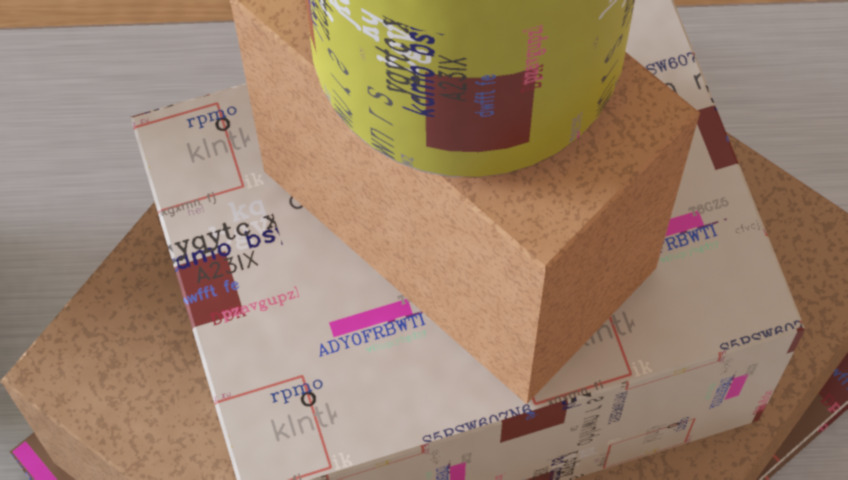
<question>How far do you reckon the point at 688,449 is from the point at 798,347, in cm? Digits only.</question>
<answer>4.5</answer>
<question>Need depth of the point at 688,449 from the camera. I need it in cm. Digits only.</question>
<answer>61.3</answer>
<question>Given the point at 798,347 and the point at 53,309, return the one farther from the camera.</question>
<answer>point at 53,309</answer>
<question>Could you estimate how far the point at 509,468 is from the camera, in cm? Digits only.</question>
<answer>57.4</answer>
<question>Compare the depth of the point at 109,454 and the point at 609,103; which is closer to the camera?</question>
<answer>point at 609,103</answer>
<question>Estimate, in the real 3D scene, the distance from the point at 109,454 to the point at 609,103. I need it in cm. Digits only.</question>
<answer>22.6</answer>
